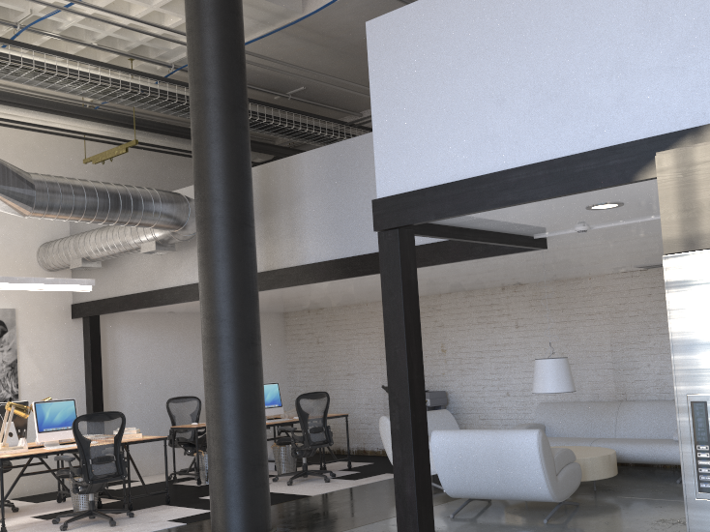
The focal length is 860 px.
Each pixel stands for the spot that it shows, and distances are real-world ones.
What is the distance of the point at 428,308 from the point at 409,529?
24.0 ft

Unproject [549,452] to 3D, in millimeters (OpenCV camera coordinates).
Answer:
(1615, 1546, 7138)

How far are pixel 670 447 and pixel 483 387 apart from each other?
3.11 metres

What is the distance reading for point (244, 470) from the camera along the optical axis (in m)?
7.20

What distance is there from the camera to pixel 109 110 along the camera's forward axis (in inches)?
470

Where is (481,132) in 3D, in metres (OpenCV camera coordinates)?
(0.69, -0.73, 4.76)

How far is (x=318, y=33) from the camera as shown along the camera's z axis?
9.93 meters

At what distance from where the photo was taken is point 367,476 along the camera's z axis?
34.3 ft

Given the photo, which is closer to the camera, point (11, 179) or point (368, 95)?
point (11, 179)

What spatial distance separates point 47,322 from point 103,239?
5.78 ft

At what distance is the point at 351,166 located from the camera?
26.4 ft

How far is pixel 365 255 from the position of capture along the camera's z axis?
785 centimetres

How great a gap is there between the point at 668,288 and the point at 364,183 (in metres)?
4.76

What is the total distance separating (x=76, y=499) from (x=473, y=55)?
6.51m

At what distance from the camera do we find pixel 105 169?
11.8 meters

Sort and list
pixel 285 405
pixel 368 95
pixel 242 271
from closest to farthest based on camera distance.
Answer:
pixel 242 271, pixel 368 95, pixel 285 405

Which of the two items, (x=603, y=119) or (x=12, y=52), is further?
(x=12, y=52)

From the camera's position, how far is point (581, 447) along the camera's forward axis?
898cm

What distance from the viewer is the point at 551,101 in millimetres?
4488

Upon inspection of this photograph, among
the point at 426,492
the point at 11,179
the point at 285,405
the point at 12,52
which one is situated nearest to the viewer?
the point at 426,492

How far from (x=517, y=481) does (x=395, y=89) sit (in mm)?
3658

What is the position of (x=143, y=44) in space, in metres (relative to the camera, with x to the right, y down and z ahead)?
(-2.44, -2.56, 9.90)

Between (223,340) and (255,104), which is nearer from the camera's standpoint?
(223,340)
